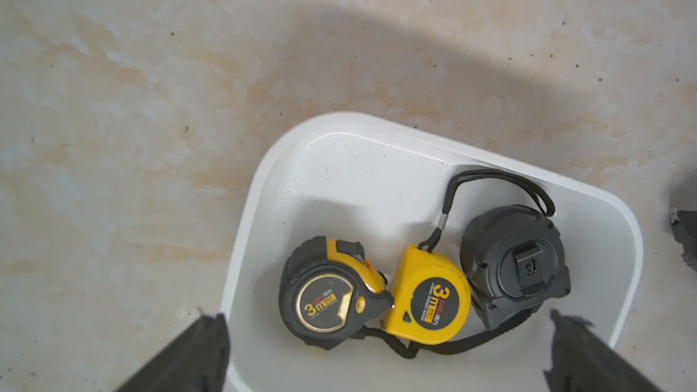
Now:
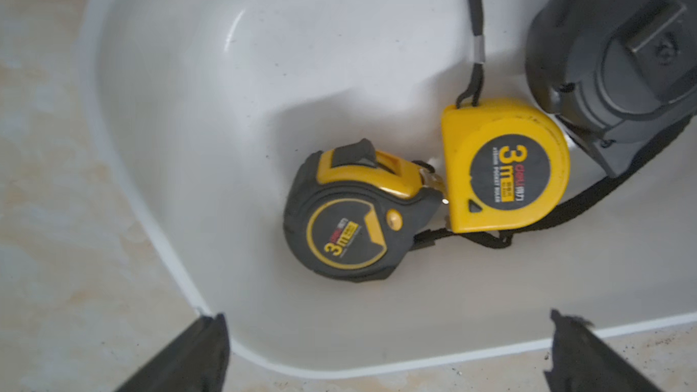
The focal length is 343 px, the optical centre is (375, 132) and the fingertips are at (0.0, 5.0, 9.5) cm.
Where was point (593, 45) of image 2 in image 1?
[501, 249]
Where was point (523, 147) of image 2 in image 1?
[448, 290]
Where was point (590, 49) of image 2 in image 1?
[499, 250]
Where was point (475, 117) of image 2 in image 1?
[428, 259]
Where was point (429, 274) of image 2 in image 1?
[356, 360]
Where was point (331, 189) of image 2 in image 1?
[333, 265]
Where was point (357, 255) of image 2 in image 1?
[323, 321]
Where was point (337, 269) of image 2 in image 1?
[303, 326]
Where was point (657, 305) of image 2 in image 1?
out of view
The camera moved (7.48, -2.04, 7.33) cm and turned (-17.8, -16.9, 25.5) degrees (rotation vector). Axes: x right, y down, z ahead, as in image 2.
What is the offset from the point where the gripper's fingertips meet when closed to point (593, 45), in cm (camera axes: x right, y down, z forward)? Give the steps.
In image 1: (501, 249)
Lens distortion: small
With the camera's turn undone = (501, 249) rotated by (17.8, 16.9, -25.5) degrees = (647, 53)
Shift in x = 647 - 593 = 54 px
Pixels from centre = 647 - 375 = 272 px
Depth = (focal length * move right - pixels from centre * move ahead) / shift = (343 * 7.48 - 272 * 7.33) / 54 = (2565.64 - 1993.76) / 54 = 571.88 / 54 = 10.6 cm
Right of the camera = (x - centre x) * depth / focal length = (593 - 375) * 10.6 / 343 = 6.7 cm
Down from the camera = (y - centre y) * depth / focal length = (45 - 132) * 10.6 / 343 = -2.7 cm
Offset = (right, down, depth) - fingertips = (6.7, -2.7, 10.6) - (0.0, 5.0, 9.5) = (6.7, -7.7, 1.1) cm
If I closed now, would that point be between the fingertips? no
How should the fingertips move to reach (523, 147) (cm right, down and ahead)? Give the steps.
In image 1: (448, 290)
Lens distortion: small
With the camera's turn undone = (448, 290) rotated by (17.8, 16.9, -25.5) degrees = (595, 118)
Shift in x = 595 - 523 = 72 px
Pixels from centre = 595 - 375 = 220 px
Depth = (focal length * move right - pixels from centre * move ahead) / shift = (343 * 7.48 - 220 * 7.33) / 72 = (2565.64 - 1612.6) / 72 = 953.04 / 72 = 13.2 cm
Right of the camera = (x - centre x) * depth / focal length = (523 - 375) * 13.2 / 343 = 5.7 cm
Down from the camera = (y - centre y) * depth / focal length = (147 - 132) * 13.2 / 343 = 0.6 cm
Offset = (right, down, depth) - fingertips = (5.7, 0.6, 13.2) - (0.0, 5.0, 9.5) = (5.7, -4.4, 3.7) cm
If I closed now, would that point be between the fingertips? no
